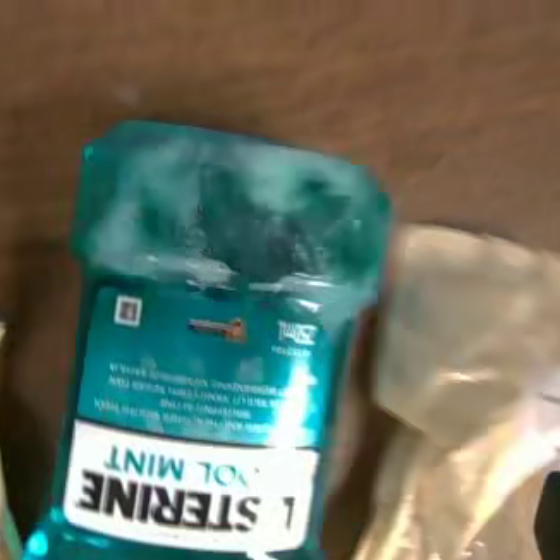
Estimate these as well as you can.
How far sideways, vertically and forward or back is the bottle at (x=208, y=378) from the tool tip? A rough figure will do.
0.01 m to the left, 0.01 m up and 0.03 m forward.
